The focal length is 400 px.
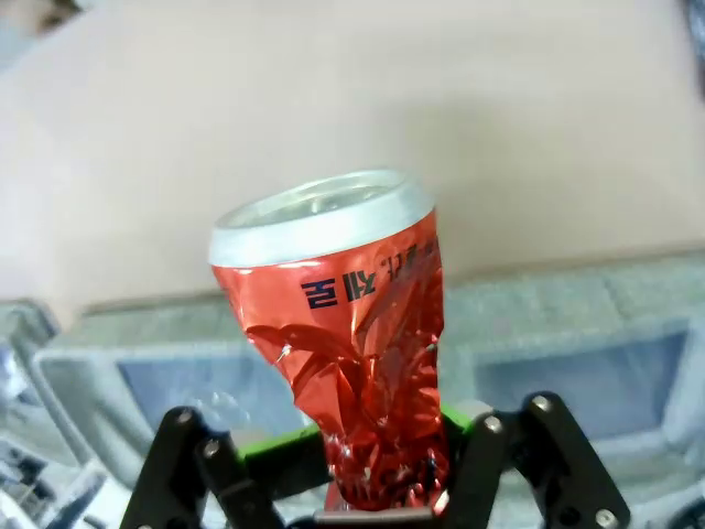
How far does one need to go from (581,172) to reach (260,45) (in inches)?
9.31

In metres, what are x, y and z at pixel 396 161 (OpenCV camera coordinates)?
(0.029, -0.074, 0.264)

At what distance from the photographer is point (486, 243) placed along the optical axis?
0.275 metres

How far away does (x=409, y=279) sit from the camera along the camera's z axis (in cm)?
9.3

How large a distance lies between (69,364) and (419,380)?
410 millimetres

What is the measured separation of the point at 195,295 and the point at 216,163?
0.116m

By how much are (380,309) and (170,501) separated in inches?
2.79

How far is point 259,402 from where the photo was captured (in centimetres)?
37.0

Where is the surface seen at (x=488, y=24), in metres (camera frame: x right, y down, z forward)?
(0.087, -0.157, 0.214)

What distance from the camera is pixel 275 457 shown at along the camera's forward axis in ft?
0.348

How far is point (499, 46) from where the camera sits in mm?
219

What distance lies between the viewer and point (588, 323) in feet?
0.664

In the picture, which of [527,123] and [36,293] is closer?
[527,123]

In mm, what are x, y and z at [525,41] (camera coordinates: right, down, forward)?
(111, -148, 214)

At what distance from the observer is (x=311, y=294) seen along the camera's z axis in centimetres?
8.7

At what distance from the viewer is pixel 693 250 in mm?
238

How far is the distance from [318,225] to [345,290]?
0.58 inches

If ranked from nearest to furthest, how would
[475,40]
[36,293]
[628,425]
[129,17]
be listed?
[475,40] < [129,17] < [628,425] < [36,293]

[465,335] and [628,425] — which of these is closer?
[465,335]

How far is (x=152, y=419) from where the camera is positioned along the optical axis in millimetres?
415

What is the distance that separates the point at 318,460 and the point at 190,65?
0.277 m

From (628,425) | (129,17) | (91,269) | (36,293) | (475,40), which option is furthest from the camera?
(36,293)

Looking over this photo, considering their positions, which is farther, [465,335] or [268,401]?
[268,401]
